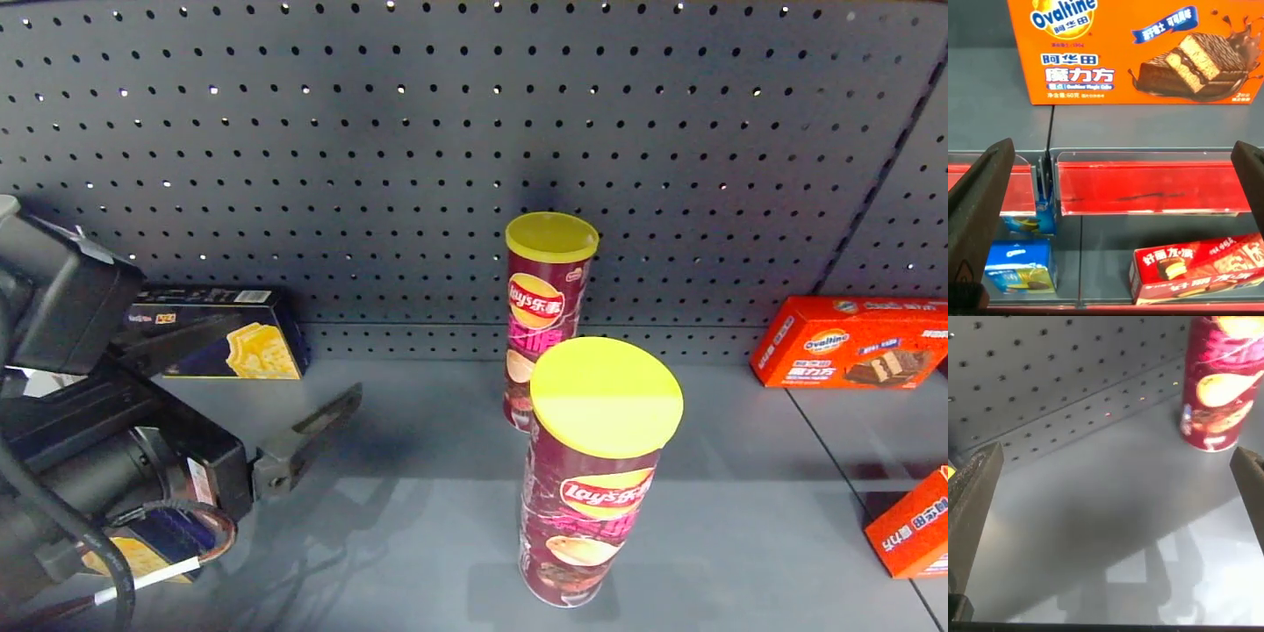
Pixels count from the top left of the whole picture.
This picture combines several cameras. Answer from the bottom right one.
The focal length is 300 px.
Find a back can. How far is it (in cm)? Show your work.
Location: (1225, 379)
Opposite edges: (1185, 367), (1261, 380)
Size in the image = √((1261 − 1185)² + (380 − 367)²) = 77 px
True size ≈ 6.5 cm
Depth = focal length × true size / size in the image = 300 × 6.5 / 77 = 25.3 cm
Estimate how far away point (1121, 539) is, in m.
0.284
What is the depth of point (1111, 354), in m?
0.303
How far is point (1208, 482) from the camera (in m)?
0.308
